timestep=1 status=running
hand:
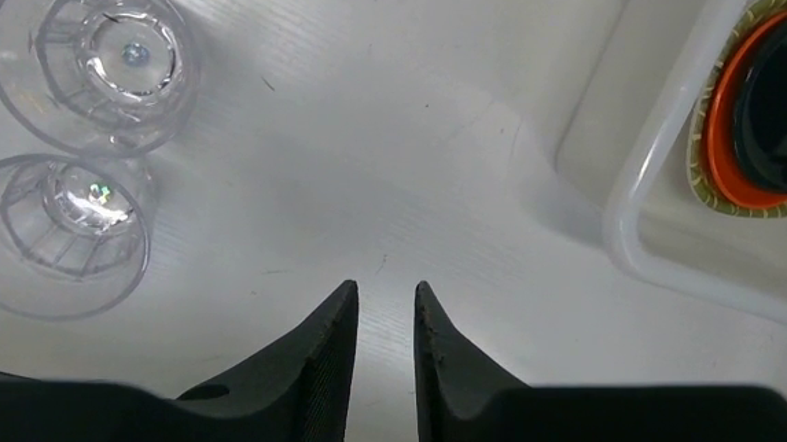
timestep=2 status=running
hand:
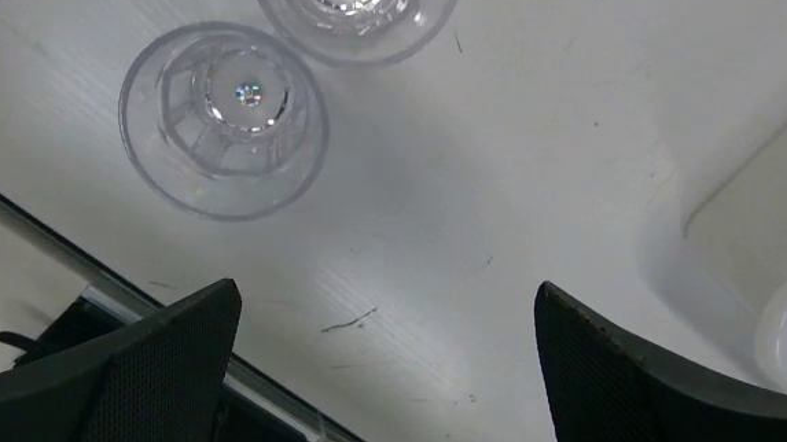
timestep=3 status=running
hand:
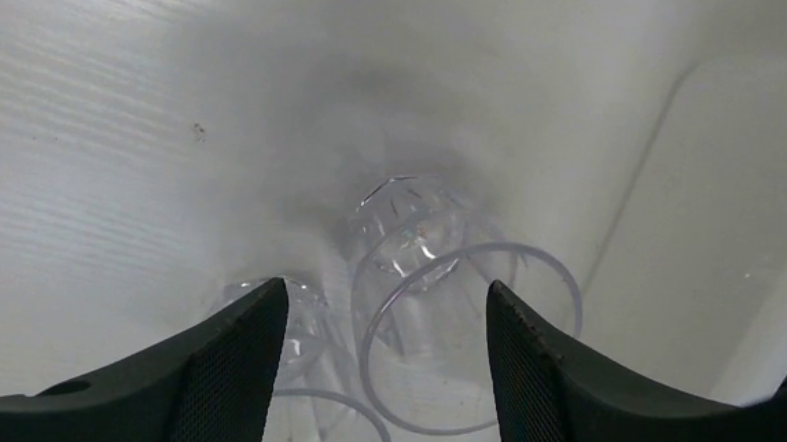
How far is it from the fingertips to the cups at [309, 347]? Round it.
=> 0.14m
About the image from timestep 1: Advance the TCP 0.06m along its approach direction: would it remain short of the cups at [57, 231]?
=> yes
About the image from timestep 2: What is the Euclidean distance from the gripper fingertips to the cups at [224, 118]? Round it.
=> 0.19m
